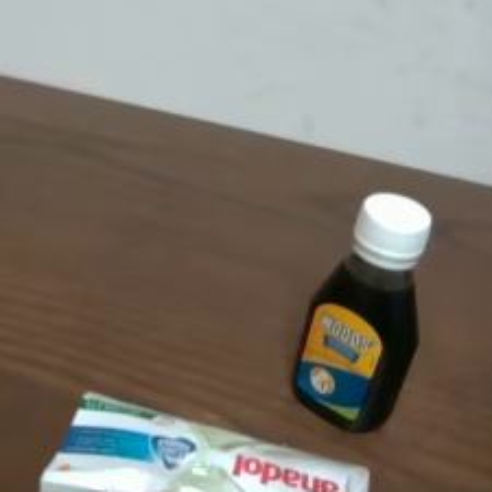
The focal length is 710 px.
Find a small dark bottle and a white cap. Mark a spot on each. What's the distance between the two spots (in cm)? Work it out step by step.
Small dark bottle: at (359, 344), depth ≈ 31.5 cm
White cap: at (388, 237), depth ≈ 29.0 cm
Offset in the image plane ≈ 4.8 cm
Depth offset = 31.5 - 29.0 = 2.5 cm
Distance = √(offset in the image plane² + depth offset²) = √(4.8² + 2.5²) = 5.4 cm
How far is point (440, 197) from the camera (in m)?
0.58
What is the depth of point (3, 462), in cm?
29.6
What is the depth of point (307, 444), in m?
0.33
